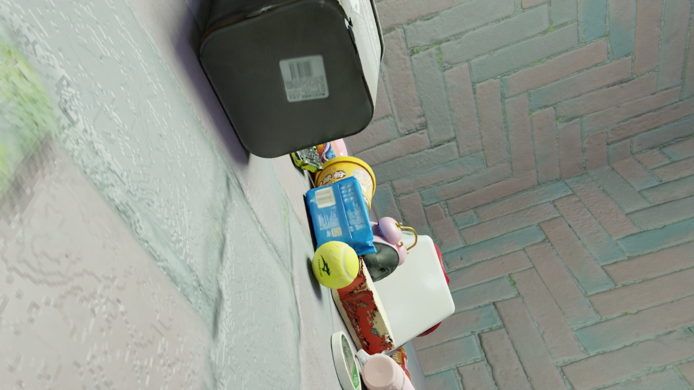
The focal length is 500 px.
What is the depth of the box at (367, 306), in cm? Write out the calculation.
Endpoints: (359, 261), (395, 347)
Physical size: about 15.7 cm
Apparent size = sqrt((395 - 359)^2 + (347 - 261)^2) = 93 px
Depth = focal length * physical size / apparent size = 500 * 15.7 / 93 = 84.4 cm
